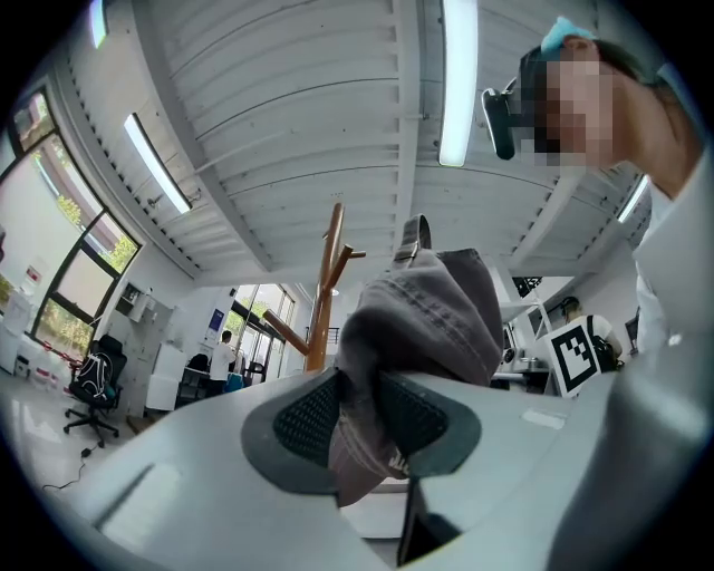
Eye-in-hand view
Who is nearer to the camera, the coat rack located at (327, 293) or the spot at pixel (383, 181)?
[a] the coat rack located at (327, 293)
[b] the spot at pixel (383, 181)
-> [a]
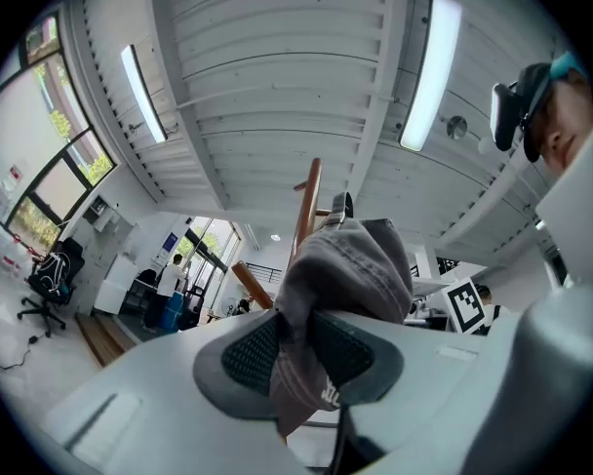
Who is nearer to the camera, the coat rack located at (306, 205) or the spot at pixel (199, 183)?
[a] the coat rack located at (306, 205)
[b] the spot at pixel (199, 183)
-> [a]
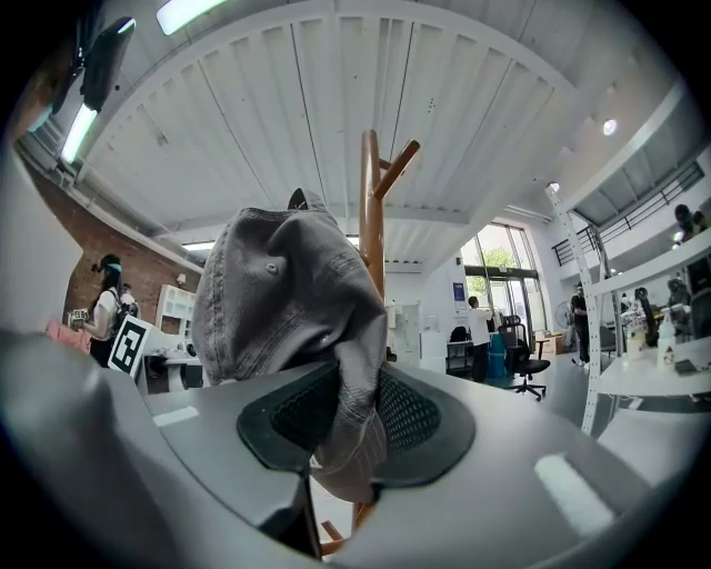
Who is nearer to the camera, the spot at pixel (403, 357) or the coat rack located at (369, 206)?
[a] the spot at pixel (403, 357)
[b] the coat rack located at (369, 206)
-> [b]
